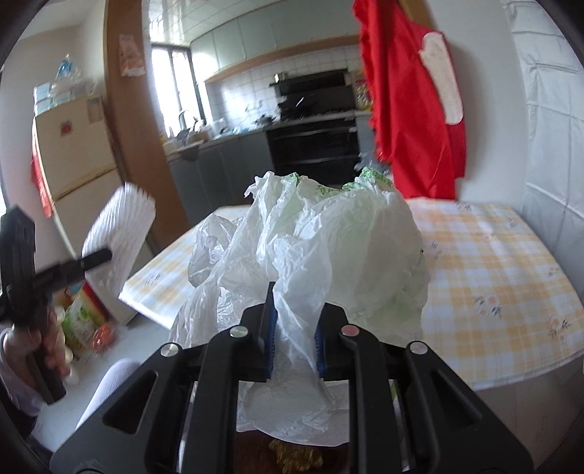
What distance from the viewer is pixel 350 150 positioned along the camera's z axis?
195.5 centimetres

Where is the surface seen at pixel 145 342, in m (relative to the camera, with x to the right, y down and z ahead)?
(-0.797, 0.586, 0.919)

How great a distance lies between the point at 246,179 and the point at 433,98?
2.138 metres

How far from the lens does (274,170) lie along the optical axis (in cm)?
230.8

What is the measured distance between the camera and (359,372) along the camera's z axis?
5.6cm

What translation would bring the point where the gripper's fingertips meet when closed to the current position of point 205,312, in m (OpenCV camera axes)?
(-0.063, 0.019, 0.016)

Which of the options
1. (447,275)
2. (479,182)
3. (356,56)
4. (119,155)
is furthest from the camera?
(356,56)

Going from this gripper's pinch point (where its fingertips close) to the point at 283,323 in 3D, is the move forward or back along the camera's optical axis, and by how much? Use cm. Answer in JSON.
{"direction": "back", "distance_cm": 4.0}

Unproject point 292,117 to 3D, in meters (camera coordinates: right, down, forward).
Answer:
(-0.001, -1.189, 2.097)

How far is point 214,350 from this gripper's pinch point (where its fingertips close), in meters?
0.070

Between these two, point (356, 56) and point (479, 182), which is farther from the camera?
point (356, 56)

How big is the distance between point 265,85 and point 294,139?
1021 millimetres

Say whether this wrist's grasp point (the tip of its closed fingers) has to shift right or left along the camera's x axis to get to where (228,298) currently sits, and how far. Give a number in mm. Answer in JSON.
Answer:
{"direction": "left", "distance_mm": 46}

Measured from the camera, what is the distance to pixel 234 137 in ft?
6.962

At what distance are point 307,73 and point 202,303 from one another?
9.025ft

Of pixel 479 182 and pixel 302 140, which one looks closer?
pixel 479 182

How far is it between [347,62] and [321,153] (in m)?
1.180

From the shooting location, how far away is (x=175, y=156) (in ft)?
4.753

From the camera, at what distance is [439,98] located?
1.473 ft

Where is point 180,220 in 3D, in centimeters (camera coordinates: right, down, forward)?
(-78.0, -9.3, 143.5)

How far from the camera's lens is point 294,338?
86 millimetres

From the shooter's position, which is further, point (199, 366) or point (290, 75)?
point (290, 75)

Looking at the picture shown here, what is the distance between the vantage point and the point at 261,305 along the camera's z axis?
0.313 feet

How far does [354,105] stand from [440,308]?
2358 mm

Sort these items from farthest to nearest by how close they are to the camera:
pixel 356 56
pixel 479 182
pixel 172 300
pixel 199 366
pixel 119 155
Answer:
pixel 356 56 > pixel 119 155 > pixel 479 182 > pixel 172 300 > pixel 199 366

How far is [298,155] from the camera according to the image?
2149mm

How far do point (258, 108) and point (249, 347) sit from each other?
297.3 centimetres
